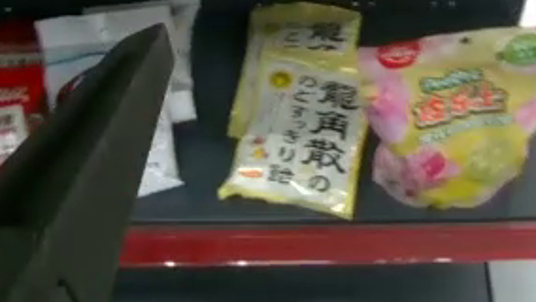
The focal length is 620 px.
Query: With image x growing to the right, if the target is the green pouch and the gripper is at the yellow-and-white packet at (304, 106), is the error (target x minus gripper x) negative or positive?
Result: Positive.
Query: In a vertically flipped version of this photo, is the green pouch on the right or left?
Result: Right.
